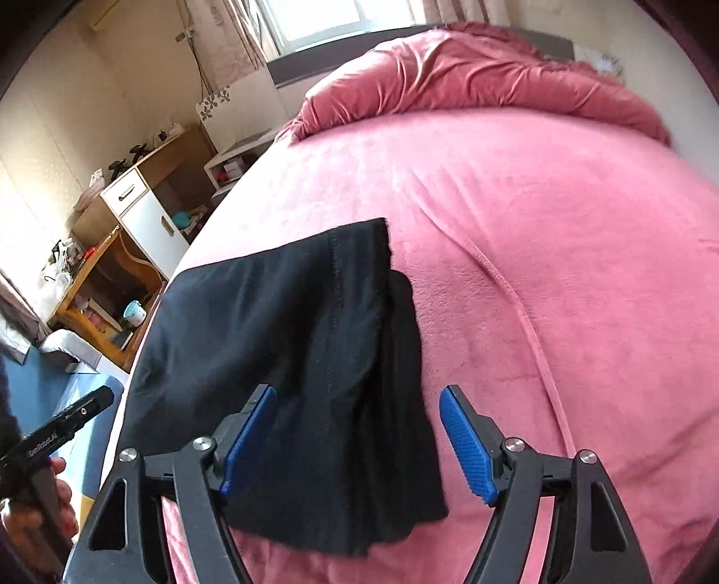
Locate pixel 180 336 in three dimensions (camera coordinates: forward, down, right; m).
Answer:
(0.215, 0.021, -0.157)

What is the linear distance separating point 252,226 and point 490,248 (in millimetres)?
373

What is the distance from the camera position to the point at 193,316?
0.21m

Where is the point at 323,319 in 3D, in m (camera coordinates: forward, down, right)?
(0.173, 0.004, -0.020)

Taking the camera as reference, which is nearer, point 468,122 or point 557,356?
point 557,356

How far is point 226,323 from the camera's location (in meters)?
0.19

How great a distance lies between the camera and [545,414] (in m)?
0.15

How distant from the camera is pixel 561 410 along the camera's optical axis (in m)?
0.15

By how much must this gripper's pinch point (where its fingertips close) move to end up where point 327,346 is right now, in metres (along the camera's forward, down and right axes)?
(0.035, -0.017, -0.018)

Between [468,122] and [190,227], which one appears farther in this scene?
[190,227]

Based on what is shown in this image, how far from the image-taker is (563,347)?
0.17 meters

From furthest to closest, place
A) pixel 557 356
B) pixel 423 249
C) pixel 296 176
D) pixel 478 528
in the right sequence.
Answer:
1. pixel 296 176
2. pixel 423 249
3. pixel 557 356
4. pixel 478 528

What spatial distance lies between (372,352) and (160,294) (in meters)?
1.38

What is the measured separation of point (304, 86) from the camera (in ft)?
3.81

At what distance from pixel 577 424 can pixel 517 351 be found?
7.5cm

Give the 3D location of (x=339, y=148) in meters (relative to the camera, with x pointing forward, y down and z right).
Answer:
(0.585, -0.395, -0.038)

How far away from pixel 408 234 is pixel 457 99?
2.360 ft

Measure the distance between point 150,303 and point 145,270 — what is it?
0.17 m

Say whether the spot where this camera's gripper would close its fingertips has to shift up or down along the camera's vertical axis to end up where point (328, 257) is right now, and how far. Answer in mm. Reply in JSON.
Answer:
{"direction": "up", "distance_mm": 73}

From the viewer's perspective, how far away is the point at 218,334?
0.19 metres

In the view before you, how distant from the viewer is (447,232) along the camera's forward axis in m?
0.29

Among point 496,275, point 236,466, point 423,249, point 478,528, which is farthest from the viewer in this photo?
point 423,249

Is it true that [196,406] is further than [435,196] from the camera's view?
No

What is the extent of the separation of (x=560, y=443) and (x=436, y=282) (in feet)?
0.58

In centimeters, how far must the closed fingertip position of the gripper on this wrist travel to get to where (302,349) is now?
5.8

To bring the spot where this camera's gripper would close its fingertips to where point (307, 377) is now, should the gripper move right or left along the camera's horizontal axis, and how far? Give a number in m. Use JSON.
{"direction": "left", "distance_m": 0.030}

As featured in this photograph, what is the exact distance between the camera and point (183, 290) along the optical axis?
0.23 metres
